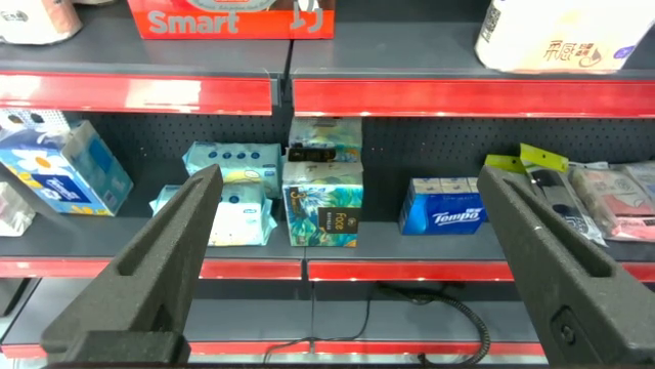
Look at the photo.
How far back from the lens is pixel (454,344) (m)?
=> 0.96 metres
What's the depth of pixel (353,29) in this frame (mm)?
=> 439 millimetres
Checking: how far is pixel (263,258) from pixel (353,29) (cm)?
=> 43 centimetres
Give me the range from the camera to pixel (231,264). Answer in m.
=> 0.64 metres
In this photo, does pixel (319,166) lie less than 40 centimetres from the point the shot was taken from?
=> no
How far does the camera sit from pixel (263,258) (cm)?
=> 65 centimetres
